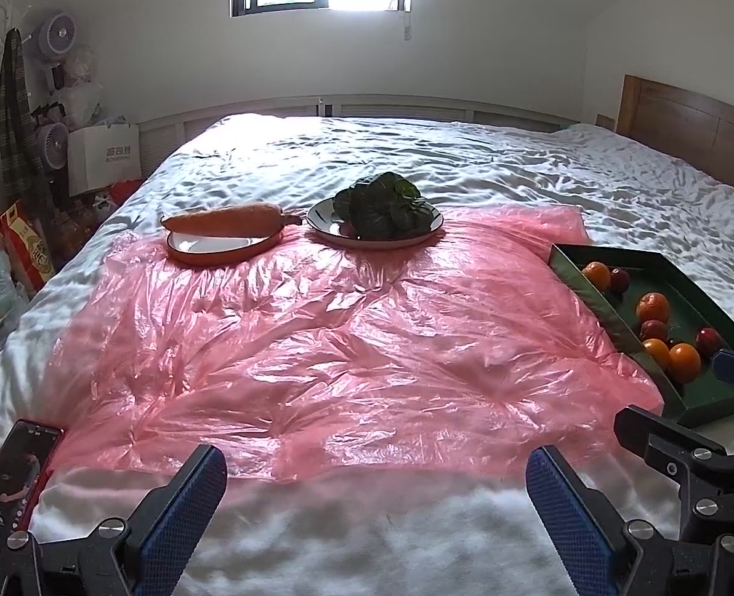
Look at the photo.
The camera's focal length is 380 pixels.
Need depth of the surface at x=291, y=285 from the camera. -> Roughly 15 inches from the viewpoint.
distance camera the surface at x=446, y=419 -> 9 inches or so.
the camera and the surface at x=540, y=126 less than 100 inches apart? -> yes
